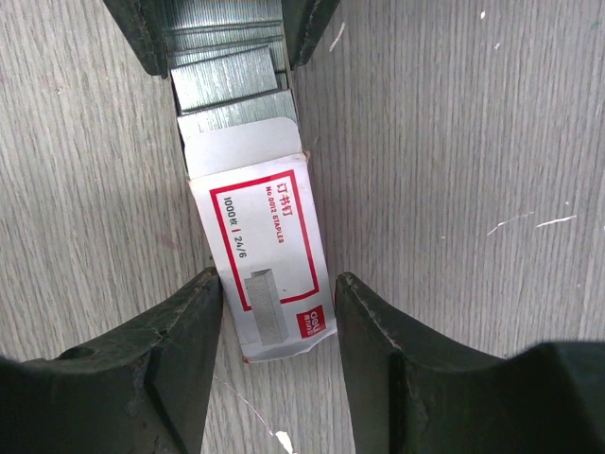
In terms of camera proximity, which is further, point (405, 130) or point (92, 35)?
point (405, 130)

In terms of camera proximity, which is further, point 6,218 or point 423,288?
point 423,288

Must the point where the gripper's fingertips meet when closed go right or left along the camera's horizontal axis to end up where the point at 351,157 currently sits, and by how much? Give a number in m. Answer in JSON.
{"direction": "right", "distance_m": 0.028}

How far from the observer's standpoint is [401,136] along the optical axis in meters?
0.148

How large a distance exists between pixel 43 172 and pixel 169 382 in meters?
0.089

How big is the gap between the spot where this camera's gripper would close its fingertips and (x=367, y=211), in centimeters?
4.3

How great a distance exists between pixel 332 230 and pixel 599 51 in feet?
0.382

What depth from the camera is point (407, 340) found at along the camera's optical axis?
0.084m

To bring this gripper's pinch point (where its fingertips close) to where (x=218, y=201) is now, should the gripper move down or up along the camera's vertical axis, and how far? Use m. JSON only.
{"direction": "up", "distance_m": 0.027}

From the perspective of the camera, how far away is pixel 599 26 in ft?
0.493

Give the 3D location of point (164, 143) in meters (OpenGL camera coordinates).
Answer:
(-0.046, 0.028, -0.134)

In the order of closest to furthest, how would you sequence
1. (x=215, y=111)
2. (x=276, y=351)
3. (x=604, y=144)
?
(x=215, y=111)
(x=276, y=351)
(x=604, y=144)

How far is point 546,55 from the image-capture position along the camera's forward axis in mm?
149

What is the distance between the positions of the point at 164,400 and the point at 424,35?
135mm

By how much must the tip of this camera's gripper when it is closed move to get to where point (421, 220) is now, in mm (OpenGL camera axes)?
(56, 22, -10)

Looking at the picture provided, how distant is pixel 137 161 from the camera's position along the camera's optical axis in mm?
134

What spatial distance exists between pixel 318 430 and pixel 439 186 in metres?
0.115

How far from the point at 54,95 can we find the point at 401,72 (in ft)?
0.372

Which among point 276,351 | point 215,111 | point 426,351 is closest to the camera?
point 426,351

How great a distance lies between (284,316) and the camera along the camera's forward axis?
0.139m

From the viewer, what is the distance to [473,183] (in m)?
0.158

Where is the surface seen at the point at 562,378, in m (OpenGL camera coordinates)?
(0.022, -0.013, -0.035)

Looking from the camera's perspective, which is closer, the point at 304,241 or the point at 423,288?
the point at 304,241

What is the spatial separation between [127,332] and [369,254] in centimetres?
9.7

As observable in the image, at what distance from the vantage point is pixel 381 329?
0.298 ft

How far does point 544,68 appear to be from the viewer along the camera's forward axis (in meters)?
0.151

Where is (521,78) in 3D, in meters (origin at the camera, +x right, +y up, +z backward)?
(0.078, 0.053, -0.150)
